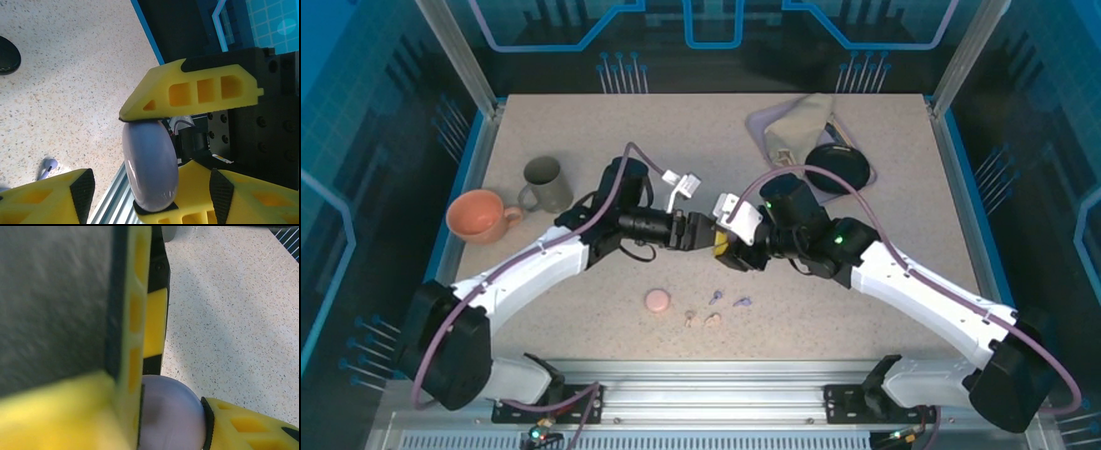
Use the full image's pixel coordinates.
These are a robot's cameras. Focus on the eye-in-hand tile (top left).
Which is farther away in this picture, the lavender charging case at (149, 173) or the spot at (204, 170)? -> The spot at (204, 170) sits farther back.
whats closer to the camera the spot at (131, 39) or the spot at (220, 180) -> Closer: the spot at (220, 180)
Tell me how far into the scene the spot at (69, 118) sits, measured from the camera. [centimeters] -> The camera is 29.5 cm from the spot at (69, 118).
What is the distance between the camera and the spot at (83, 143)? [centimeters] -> Looks like 30.8 cm.
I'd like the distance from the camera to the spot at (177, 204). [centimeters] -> Somewhere near 9.4 cm.
